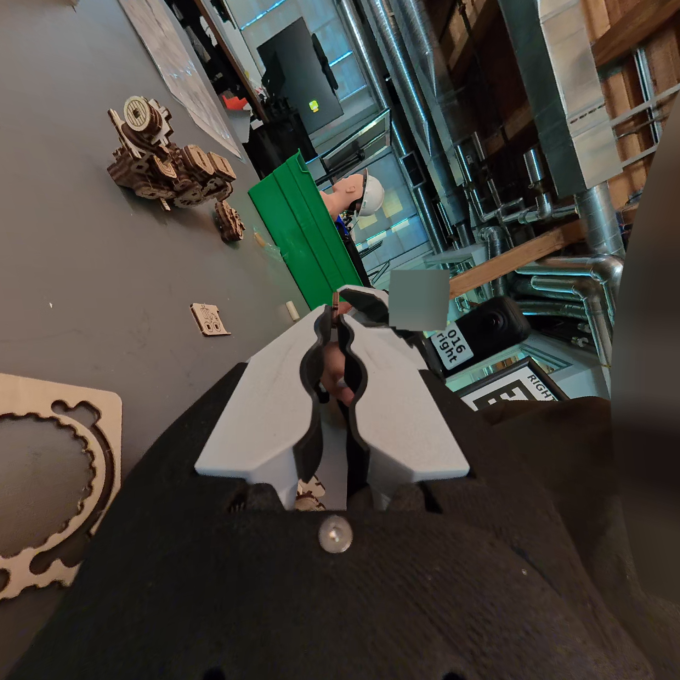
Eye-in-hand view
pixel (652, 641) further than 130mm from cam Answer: yes
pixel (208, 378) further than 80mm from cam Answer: yes
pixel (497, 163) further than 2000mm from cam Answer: yes
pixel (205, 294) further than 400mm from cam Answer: no
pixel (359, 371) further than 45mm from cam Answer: yes
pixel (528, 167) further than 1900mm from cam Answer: yes
